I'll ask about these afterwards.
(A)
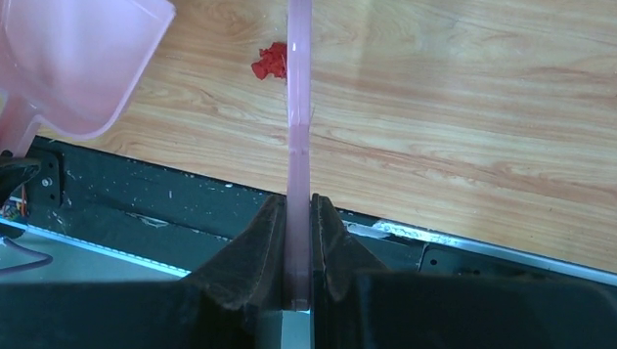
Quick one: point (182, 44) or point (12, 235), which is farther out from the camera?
point (12, 235)
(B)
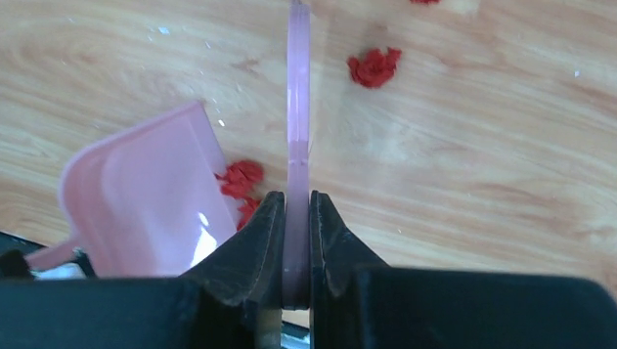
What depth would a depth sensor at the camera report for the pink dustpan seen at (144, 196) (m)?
0.354
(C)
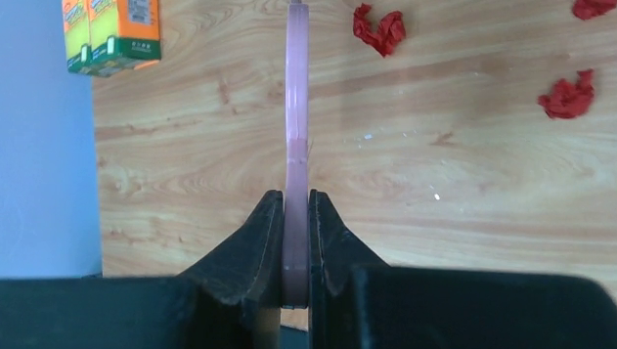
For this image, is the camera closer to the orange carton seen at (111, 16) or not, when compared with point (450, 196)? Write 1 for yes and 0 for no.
0
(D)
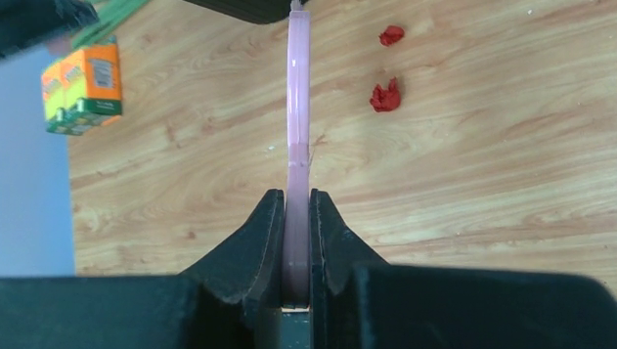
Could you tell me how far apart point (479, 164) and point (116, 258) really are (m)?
0.624
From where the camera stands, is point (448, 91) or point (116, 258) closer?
point (448, 91)
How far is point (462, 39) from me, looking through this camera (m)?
0.428
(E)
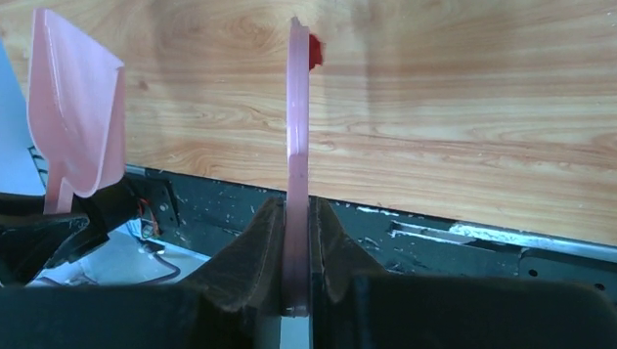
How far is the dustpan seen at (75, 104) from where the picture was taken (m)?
0.341
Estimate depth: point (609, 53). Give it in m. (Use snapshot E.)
0.242
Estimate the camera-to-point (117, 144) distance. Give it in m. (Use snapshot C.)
0.671
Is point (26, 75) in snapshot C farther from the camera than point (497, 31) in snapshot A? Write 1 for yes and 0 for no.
1
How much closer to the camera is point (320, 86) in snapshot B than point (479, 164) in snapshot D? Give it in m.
0.083
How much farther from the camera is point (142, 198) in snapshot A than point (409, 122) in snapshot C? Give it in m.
0.072
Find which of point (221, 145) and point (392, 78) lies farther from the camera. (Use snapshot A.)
point (221, 145)
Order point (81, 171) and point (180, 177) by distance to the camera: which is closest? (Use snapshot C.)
point (180, 177)
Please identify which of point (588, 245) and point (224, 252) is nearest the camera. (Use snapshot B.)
point (224, 252)
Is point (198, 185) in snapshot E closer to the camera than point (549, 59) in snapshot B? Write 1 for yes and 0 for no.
0
